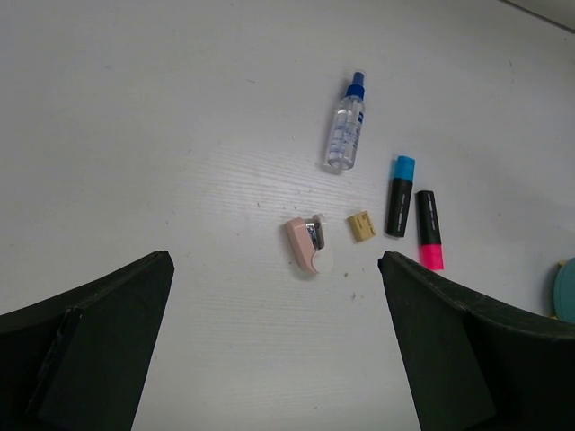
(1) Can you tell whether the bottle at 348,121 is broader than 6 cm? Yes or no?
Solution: no
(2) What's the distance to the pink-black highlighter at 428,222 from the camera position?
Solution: about 45.1 cm
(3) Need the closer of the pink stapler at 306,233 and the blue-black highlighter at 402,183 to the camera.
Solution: the pink stapler
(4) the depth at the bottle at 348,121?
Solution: about 41.3 cm
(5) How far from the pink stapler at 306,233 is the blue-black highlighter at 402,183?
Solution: about 15.3 cm
